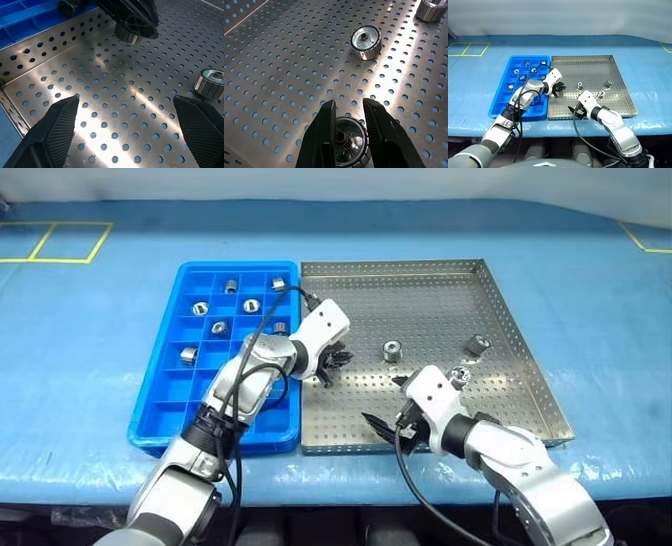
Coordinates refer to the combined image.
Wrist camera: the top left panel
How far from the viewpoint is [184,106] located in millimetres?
88

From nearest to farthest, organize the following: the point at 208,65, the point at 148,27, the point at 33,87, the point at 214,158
the point at 214,158
the point at 148,27
the point at 33,87
the point at 208,65

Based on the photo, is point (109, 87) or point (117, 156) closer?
point (117, 156)

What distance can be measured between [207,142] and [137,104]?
0.350ft

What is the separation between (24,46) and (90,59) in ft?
0.276

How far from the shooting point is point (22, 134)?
10.2 cm

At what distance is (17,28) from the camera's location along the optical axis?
147 millimetres

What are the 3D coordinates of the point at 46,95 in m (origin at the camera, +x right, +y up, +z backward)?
(-0.080, -0.014, -0.167)

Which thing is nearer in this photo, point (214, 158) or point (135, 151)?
point (214, 158)

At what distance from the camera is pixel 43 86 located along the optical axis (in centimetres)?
17.3

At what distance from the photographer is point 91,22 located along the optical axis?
214 millimetres

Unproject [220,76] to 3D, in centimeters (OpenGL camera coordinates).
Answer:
(13.3, 1.0, -17.1)

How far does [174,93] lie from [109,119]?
96 millimetres

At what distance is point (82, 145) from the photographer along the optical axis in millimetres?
143

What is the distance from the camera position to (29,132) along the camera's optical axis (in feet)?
0.198

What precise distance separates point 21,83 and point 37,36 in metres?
0.062

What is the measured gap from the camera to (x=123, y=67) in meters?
0.201
